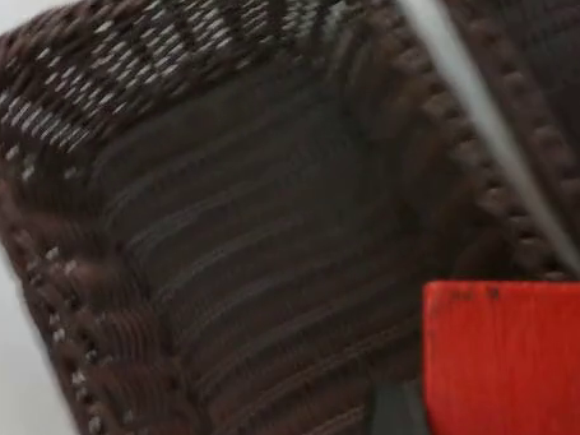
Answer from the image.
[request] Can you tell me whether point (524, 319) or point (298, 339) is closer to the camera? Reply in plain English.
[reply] Point (524, 319) is closer to the camera.
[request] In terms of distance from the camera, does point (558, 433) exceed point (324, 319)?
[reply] No
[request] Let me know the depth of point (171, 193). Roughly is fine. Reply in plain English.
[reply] Roughly 362 millimeters from the viewpoint.
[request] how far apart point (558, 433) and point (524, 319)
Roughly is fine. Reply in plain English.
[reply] Roughly 14 millimeters.
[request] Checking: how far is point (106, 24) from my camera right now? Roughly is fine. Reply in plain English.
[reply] 336 millimeters from the camera.
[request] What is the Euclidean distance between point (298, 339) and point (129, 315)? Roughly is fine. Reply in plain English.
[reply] Somewhere around 74 millimeters.
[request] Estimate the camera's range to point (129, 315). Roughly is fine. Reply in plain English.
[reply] That's 332 millimeters.
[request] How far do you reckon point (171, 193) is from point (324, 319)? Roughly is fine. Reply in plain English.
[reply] I get 92 millimeters.
